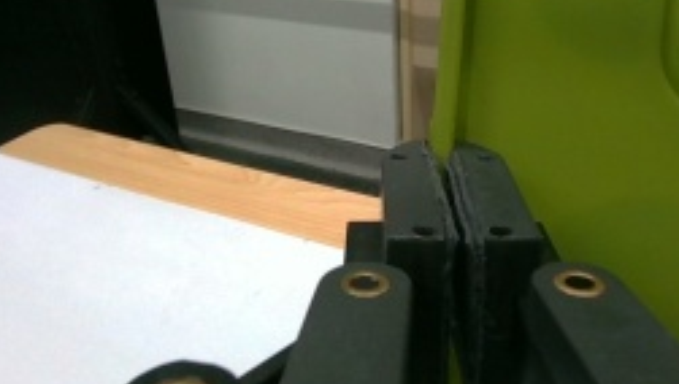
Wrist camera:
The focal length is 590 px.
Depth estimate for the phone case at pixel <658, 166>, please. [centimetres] 10.8
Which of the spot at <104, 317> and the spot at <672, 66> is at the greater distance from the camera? spot at <104, 317>
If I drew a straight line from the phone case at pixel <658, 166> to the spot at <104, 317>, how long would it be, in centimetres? 36.3
